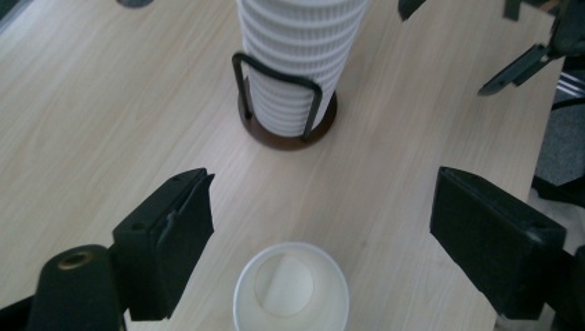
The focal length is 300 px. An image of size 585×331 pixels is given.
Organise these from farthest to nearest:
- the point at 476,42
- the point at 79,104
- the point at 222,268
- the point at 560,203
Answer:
1. the point at 560,203
2. the point at 476,42
3. the point at 79,104
4. the point at 222,268

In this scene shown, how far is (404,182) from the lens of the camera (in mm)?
323

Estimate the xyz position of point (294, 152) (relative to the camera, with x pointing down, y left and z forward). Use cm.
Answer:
(-1.4, -0.2, 32.1)

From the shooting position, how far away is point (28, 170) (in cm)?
29.3

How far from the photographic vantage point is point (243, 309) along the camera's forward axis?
0.916 feet

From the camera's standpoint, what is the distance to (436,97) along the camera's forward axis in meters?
0.354

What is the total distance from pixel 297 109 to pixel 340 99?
0.362 ft

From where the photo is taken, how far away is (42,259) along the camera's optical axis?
275 millimetres

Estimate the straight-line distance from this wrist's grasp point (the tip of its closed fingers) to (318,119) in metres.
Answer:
0.186

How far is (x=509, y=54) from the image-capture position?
0.380 meters

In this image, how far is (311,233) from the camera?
0.302 meters

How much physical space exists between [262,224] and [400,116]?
197 mm

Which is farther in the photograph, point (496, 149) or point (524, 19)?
point (524, 19)

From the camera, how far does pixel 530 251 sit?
64 mm

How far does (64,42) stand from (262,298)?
0.350 m

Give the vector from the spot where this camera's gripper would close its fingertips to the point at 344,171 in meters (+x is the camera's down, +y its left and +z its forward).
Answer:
(-0.001, -0.045, 0.207)

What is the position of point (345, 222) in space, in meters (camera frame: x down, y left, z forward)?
(0.058, -0.054, 0.307)

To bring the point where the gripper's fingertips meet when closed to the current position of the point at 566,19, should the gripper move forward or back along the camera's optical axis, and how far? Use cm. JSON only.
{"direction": "forward", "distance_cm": 5.7}

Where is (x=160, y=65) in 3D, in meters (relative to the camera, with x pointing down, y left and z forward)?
(-0.112, 0.148, 0.333)

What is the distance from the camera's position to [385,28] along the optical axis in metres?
0.371

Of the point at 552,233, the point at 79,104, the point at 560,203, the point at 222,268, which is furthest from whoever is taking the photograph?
the point at 560,203

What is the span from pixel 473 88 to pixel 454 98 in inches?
1.21

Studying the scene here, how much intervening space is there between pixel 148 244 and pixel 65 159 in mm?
309

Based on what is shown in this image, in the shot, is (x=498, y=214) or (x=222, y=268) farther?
(x=222, y=268)

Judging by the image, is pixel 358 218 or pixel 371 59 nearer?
pixel 358 218

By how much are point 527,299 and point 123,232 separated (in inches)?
3.62

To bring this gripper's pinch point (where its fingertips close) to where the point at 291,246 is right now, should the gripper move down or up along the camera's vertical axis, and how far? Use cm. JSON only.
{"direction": "down", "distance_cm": 7.1}
